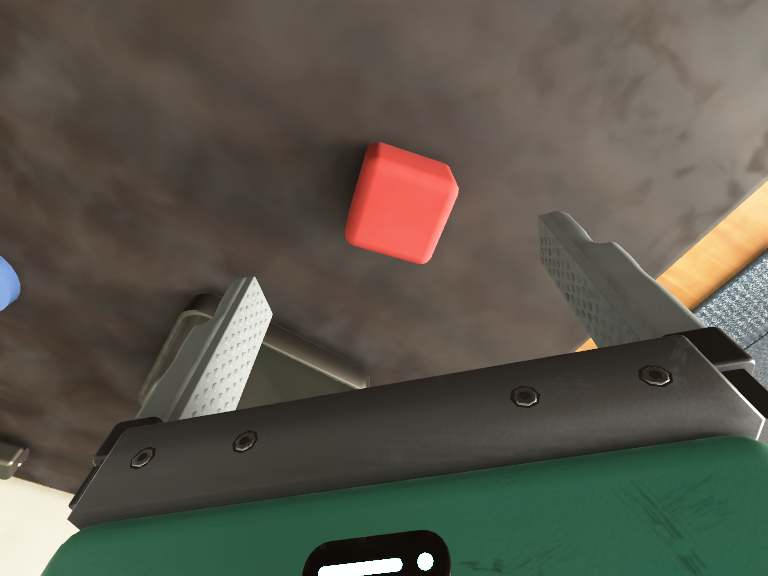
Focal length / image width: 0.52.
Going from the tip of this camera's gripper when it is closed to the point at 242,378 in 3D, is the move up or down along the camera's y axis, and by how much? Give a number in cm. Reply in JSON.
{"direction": "down", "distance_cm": 3.8}

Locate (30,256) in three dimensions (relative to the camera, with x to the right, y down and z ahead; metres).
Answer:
(-0.209, -0.019, 0.245)

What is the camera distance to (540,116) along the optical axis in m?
0.203

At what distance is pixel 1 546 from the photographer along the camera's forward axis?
155.4 cm

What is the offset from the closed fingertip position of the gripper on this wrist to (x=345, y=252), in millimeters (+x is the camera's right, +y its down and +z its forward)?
(-27, -13, 78)

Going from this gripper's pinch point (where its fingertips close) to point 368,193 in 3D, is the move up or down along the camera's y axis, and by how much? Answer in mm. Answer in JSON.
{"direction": "up", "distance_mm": 34}

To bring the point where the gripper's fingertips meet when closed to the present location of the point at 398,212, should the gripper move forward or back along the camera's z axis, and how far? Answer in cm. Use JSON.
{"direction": "forward", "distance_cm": 2.5}

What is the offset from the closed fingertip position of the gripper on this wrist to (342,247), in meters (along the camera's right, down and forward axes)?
(-0.029, -0.016, 0.077)

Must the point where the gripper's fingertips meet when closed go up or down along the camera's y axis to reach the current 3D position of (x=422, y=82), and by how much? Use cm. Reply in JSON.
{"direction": "up", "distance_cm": 8.9}

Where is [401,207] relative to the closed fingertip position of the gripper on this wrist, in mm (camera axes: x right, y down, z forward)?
(3, -29, 24)

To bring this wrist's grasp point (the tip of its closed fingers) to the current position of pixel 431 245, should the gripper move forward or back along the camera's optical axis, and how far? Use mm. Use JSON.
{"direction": "forward", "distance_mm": 34}

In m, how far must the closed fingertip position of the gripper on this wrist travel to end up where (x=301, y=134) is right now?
0.094

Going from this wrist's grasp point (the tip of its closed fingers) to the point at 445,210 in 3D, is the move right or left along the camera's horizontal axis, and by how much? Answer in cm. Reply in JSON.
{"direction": "right", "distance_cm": 2.4}

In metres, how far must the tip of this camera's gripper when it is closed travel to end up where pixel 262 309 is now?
0.056

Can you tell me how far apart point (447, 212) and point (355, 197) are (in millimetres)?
43

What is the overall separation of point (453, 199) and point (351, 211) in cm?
4.7

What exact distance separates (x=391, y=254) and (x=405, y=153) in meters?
0.049

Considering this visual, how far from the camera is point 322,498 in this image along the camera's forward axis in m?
0.062

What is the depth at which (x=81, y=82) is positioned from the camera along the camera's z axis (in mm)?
196

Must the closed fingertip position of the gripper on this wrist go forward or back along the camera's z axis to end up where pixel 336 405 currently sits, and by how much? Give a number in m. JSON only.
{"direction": "back", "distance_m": 0.087}
